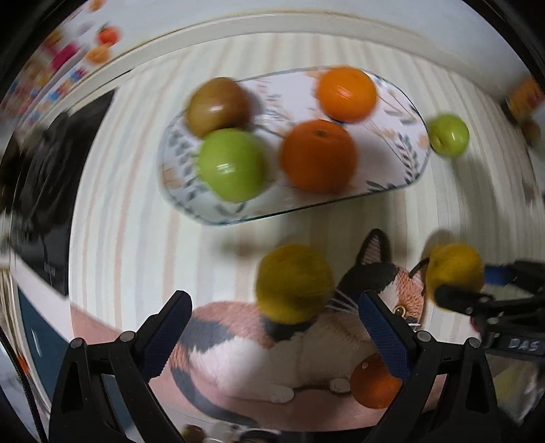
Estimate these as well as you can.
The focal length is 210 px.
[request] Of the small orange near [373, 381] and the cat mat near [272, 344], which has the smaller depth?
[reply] The small orange sits closer.
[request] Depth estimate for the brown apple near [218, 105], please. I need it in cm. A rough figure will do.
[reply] That's 14 cm.
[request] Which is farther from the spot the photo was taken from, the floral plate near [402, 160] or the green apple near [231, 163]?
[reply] That would be the floral plate.
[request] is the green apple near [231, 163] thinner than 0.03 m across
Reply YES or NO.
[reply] NO
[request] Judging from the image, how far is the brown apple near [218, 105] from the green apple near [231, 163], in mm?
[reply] About 55 mm.
